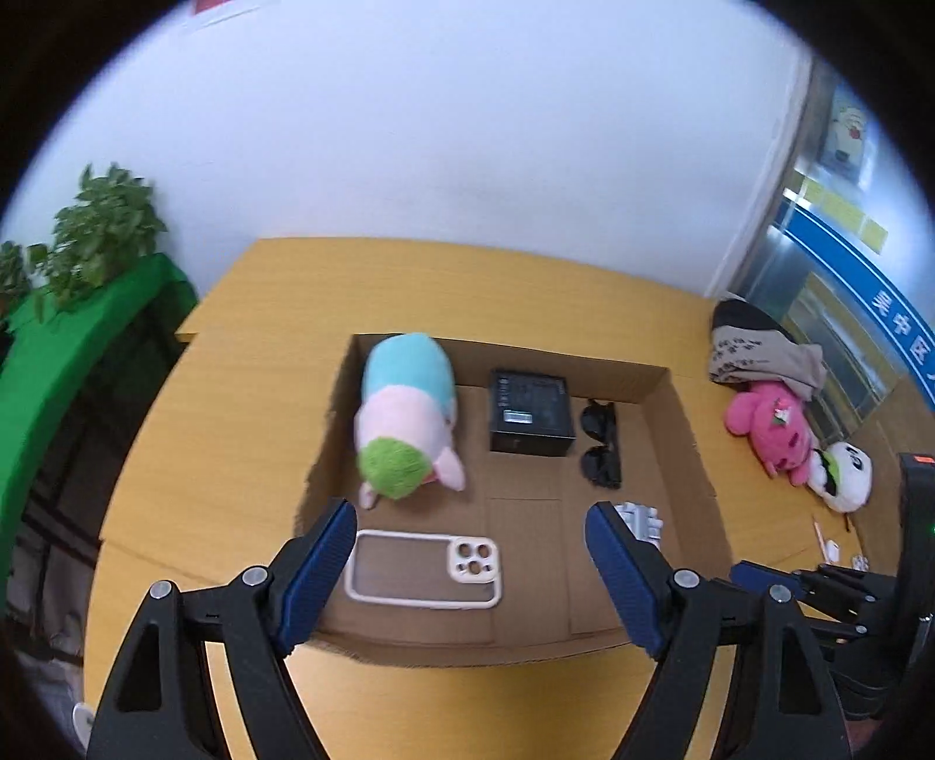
In camera depth, does carrying the pink plush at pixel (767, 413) to the pastel plush toy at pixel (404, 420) take it farther from the lens or closer to the lens?
Closer
To reach the black box at pixel (530, 407), does the pink plush need to go left or right, judging by the image?
Left
With respect to the shallow cardboard box at pixel (530, 505), what is the relative position of the pastel plush toy at pixel (404, 420) along the camera's left/right, up/down and forward/back axes?
Left: 12.9 centimetres, up: 10.0 centimetres and back: 7.1 centimetres
Would a 5 centimetres gap between the fingers be too small for the black box at pixel (530, 407)?
Yes
